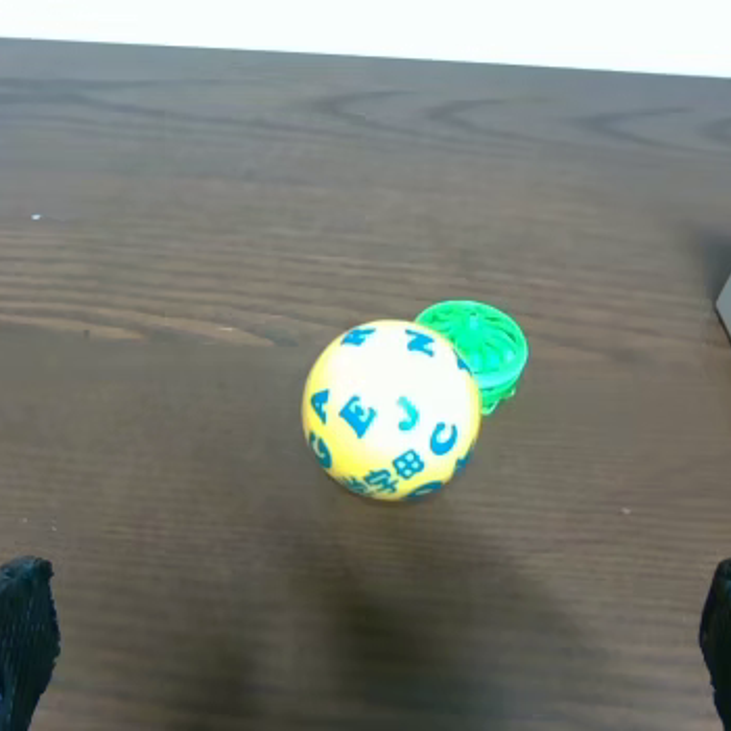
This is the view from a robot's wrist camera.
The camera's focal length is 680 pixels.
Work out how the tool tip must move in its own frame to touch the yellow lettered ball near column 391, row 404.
Right by 7 mm; down by 40 mm; forward by 122 mm

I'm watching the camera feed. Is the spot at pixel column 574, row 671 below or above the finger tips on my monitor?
Below

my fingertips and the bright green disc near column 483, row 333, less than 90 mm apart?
Nope

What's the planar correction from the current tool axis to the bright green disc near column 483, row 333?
Right by 48 mm; down by 46 mm

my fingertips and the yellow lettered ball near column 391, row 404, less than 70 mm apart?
Nope

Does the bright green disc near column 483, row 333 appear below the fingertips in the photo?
Nope

